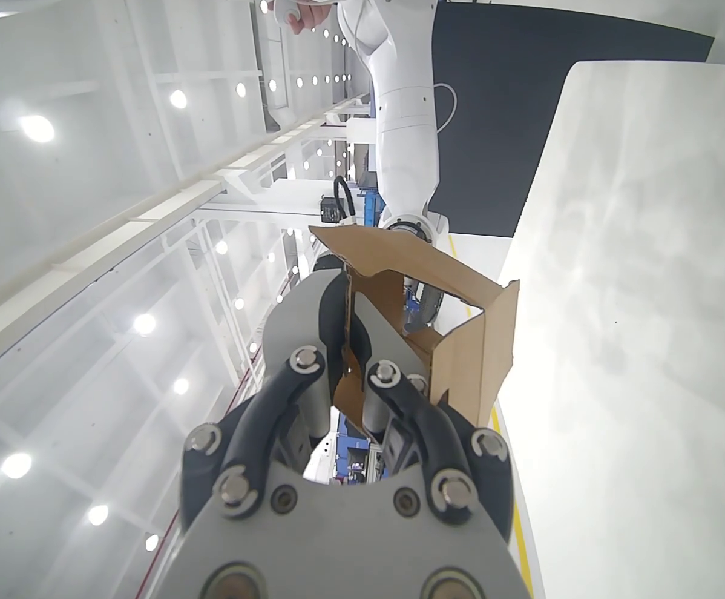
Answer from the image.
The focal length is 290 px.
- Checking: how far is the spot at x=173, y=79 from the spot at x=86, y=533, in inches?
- 299.3 in.
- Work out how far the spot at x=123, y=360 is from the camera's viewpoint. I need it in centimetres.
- 432.0 cm.
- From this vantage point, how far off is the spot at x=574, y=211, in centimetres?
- 43.5 cm.
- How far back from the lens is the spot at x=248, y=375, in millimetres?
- 7275 mm.
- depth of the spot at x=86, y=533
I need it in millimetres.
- 3878 mm.
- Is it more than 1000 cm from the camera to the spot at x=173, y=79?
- No.
